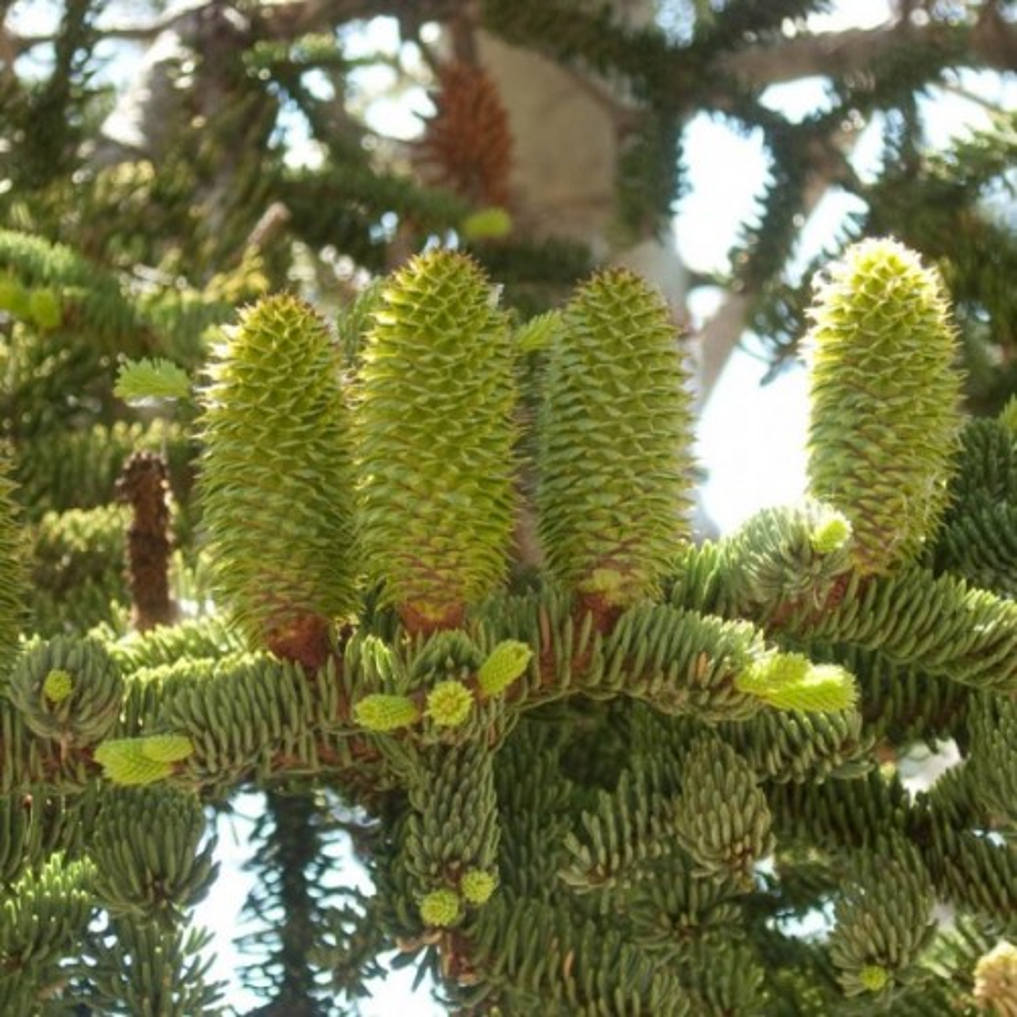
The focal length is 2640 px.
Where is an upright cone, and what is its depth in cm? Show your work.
Pixel: (279, 479)
Opposite edges: (271, 300), (291, 657)
Size in pixels = √((291 - 271)² + (657 - 300)²) = 358 px
Real size ≈ 11.6 cm
Distance = focal length · real size / size in pixels = 2640 · 11.6 / 358 = 85.5 cm
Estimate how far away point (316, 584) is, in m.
0.859
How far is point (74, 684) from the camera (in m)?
0.820
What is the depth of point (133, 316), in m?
1.254
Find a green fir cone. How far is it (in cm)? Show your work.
Pixel: (436, 442)
Opposite edges: (432, 629), (440, 251)
Size in pixels = √((440 - 432)² + (629 - 251)²) = 378 px
Real size ≈ 12.0 cm
Distance = focal length · real size / size in pixels = 2640 · 12.0 / 378 = 83.8 cm
